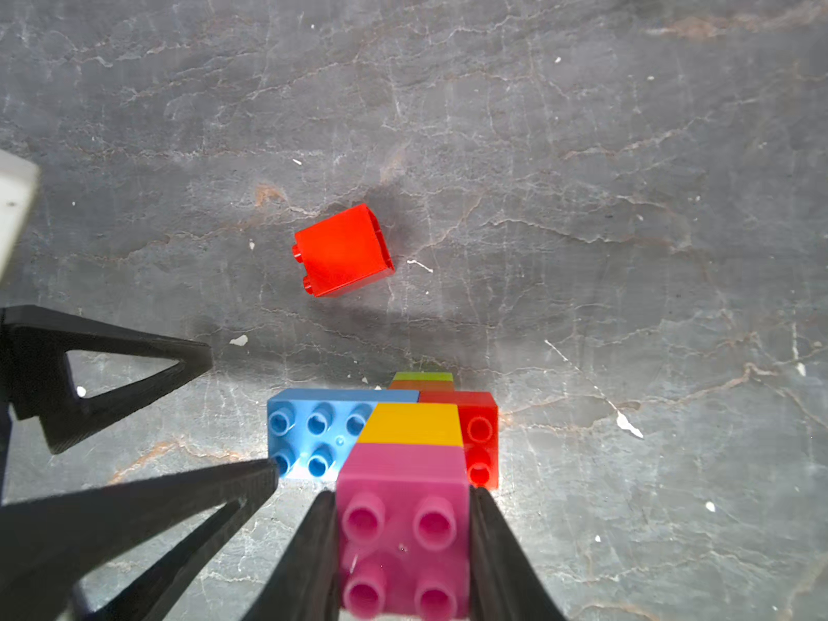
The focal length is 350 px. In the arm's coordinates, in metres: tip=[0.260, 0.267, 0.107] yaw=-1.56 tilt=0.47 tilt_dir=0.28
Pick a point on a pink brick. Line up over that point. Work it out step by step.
Pink brick: pixel (402, 488)
Going straight down, the gripper lands at: (403, 507)
Offset right in the picture ≈ 0.002 m
Offset up in the picture ≈ 0.013 m
Picture right, in the arm's axes = (cos(yaw), sin(yaw)) = (cos(-1.56), sin(-1.56)) = (0.011, -1.000)
Picture up, in the arm's axes = (-sin(yaw), cos(yaw)) = (1.000, 0.011)
Move = offset right × picture right + offset up × picture up = 0.002 × (0.011, -1.000) + 0.013 × (1.000, 0.011) = (0.013, -0.002) m
Goal = tip + move = (0.260, 0.267) + (0.013, -0.002) = (0.273, 0.265) m
Length of the move = √(0.013² + (-0.002)²) = 0.013 m
Lined up before the move (within 0.02 m)? 0.013 < 0.02, so yes
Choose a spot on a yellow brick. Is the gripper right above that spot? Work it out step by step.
Yellow brick: pixel (402, 423)
Going straight down, the gripper lands at: (403, 507)
Offset right in the picture ≈ -0.003 m
Offset up in the picture ≈ 0.016 m
Picture right, in the arm's axes = (cos(yaw), sin(yaw)) = (cos(-1.56), sin(-1.56)) = (0.011, -1.000)
Picture up, in the arm's axes = (-sin(yaw), cos(yaw)) = (1.000, 0.011)
Move = offset right × picture right + offset up × picture up = -0.003 × (0.011, -1.000) + 0.016 × (1.000, 0.011) = (0.016, 0.003) m
Goal = tip + move = (0.260, 0.267) + (0.016, 0.003) = (0.276, 0.270) m
Length of the move = √(0.016² + 0.003²) = 0.016 m
Lined up (within 0.02 m)? 0.016 < 0.02, so yes
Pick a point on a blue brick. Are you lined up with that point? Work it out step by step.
Blue brick: pixel (316, 419)
Going straight down, the gripper lands at: (403, 507)
Offset right in the picture ≈ -0.043 m
Offset up in the picture ≈ 0.007 m
Picture right, in the arm's axes = (cos(yaw), sin(yaw)) = (cos(-1.56), sin(-1.56)) = (0.011, -1.000)
Picture up, in the arm's axes = (-sin(yaw), cos(yaw)) = (1.000, 0.011)
Move = offset right × picture right + offset up × picture up = -0.043 × (0.011, -1.000) + 0.007 × (1.000, 0.011) = (0.007, 0.043) m
Goal = tip + move = (0.260, 0.267) + (0.007, 0.043) = (0.267, 0.310) m
Length of the move = √(0.007² + 0.043²) = 0.044 m
Lined up (within 0.02 m)? 0.044 ≥ 0.02, so no
